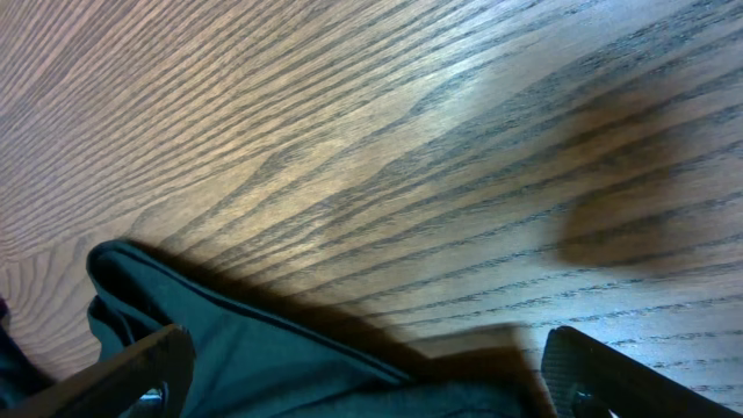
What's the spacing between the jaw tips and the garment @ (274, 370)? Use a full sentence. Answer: Right now, the garment @ (274, 370) is 4.3 inches from the gripper tips.
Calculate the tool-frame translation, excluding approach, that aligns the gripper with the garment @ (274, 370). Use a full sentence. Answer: The alignment correction needed for the garment @ (274, 370) in gripper coordinates is 1.8 inches to the left and 3.1 inches down.
